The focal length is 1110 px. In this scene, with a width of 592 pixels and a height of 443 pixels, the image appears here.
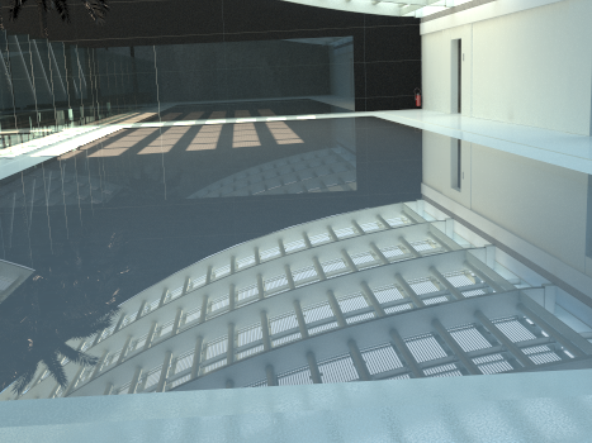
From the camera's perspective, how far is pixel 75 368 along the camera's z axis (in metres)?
5.77

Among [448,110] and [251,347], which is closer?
[251,347]

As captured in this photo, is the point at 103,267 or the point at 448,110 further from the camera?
the point at 448,110

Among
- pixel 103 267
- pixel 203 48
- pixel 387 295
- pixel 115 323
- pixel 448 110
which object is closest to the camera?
pixel 115 323

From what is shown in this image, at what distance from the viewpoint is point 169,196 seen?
48.1ft

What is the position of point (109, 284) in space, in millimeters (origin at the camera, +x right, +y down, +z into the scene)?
(-1394, 469, 8309)

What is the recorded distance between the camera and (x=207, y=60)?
1614 inches

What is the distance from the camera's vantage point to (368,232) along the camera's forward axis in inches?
413

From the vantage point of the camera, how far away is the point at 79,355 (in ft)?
20.0

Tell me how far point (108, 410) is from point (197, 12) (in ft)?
125

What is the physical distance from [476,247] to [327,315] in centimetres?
279

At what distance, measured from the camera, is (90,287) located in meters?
8.18

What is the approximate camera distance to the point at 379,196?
532 inches

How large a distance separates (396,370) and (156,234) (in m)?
5.85

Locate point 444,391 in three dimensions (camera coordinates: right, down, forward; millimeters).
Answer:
(676, 770, 4990)

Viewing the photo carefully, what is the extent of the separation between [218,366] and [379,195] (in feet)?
26.7

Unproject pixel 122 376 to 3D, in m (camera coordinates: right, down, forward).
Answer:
(-0.88, 0.78, 5.57)

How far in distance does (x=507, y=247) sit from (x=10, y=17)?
113 ft

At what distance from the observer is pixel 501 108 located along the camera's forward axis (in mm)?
30045

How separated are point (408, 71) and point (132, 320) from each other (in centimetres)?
3668

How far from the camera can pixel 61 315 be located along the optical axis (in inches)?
283

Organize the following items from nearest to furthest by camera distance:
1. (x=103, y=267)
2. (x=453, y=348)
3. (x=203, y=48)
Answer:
1. (x=453, y=348)
2. (x=103, y=267)
3. (x=203, y=48)

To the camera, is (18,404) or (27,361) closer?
(18,404)
